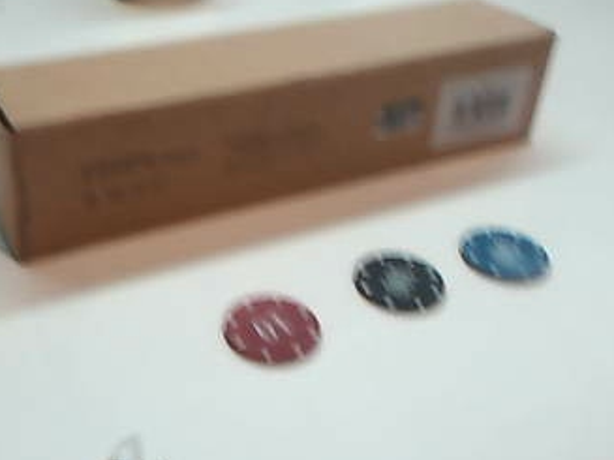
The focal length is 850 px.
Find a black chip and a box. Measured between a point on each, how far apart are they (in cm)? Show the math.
Black chip: pixel (402, 282), depth ~ 36.5 cm
Box: pixel (258, 121), depth ~ 38.6 cm
Gap across the image ~ 9.3 cm
Depth gap = 38.6 - 36.5 = 2.1 cm
Straight-line distance = sqrt(gap across the image**2 + depth gap**2) = sqrt(9.3**2 + 2.1**2) = 9.5 cm
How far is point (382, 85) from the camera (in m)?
0.410
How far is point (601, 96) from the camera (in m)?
0.534
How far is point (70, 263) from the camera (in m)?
0.367
